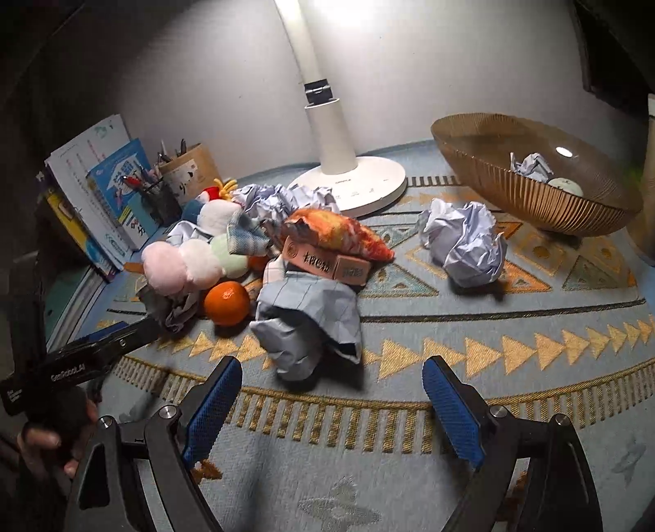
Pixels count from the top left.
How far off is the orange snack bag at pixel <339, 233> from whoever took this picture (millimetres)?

Roughly 157 millimetres.

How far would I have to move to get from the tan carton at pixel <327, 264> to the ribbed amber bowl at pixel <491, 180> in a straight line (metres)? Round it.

Roughly 0.15 metres.

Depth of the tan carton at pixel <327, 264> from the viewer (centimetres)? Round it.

Roughly 17 centimetres.

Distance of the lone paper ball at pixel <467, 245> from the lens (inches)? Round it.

Roughly 6 inches.

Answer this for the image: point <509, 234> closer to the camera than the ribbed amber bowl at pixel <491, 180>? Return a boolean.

False

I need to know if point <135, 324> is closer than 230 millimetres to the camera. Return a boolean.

True

